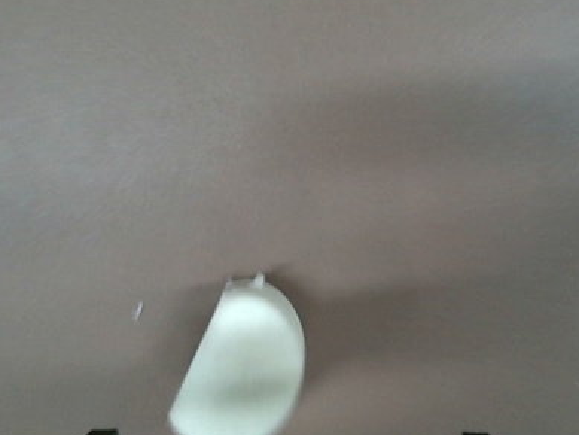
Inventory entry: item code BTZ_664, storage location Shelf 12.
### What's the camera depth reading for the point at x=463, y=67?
0.224 meters

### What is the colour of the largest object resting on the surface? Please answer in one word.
White

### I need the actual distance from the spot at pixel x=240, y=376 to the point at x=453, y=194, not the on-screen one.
0.110 meters

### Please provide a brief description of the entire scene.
A smooth, greyish-brown surface fills most of the view, with soft shadows across it. A white object with one straight edge and one curved edge lies near the bottom, and a tiny pale speck lies to its left. Small dark tips are visible at the bottom edge of the photo.

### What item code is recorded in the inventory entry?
The recorded item code is BTZ_664.

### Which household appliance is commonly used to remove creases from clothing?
A clothes iron

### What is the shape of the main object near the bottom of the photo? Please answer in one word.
Semicircular

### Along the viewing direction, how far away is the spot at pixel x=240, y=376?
0.214 meters

